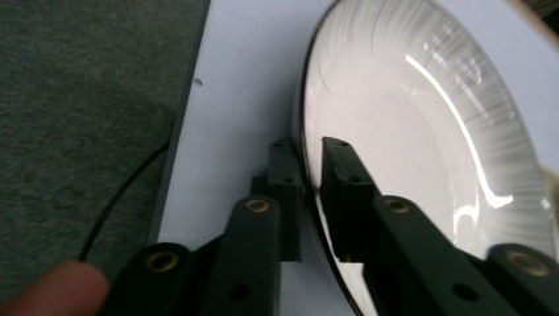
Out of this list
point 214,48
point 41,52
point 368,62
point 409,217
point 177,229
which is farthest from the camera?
point 41,52

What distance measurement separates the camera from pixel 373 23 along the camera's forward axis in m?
0.14

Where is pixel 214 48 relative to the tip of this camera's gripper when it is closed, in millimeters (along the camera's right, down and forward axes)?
(-36, -52, 3)

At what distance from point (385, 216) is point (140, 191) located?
0.73 metres

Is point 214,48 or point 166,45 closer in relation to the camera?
point 214,48

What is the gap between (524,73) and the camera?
1.002 ft

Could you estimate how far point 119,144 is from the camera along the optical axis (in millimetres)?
703

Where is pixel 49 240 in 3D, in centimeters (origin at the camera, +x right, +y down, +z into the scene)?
(-48.0, 17.1, 59.1)

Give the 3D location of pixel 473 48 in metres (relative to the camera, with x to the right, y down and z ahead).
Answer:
(0.118, -0.067, 0.172)

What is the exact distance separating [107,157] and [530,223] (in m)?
0.76

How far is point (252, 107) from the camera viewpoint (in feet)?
0.39

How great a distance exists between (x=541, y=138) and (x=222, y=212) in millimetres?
335

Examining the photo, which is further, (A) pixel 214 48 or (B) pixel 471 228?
(B) pixel 471 228

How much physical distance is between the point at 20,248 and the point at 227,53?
0.70 meters

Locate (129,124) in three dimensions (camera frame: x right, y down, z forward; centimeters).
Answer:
(-38.2, -8.6, 72.6)

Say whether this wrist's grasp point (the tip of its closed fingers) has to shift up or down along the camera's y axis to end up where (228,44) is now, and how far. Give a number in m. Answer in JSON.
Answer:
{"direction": "up", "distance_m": 0.056}

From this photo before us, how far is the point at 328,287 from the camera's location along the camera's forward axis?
0.11 metres

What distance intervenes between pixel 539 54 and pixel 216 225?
0.45 meters

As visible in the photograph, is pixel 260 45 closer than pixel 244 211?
No

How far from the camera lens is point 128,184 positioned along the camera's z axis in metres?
0.67

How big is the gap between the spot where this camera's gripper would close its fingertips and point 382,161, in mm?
52

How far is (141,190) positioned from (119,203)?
56 millimetres

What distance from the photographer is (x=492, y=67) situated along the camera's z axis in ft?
0.57

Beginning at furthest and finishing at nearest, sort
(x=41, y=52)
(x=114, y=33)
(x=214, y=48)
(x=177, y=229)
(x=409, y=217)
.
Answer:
(x=114, y=33) > (x=41, y=52) > (x=214, y=48) > (x=177, y=229) > (x=409, y=217)

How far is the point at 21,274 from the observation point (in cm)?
55.9

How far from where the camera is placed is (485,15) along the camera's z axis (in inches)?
11.48

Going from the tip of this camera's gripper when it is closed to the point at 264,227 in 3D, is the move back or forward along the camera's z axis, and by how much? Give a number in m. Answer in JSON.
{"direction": "back", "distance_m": 0.049}
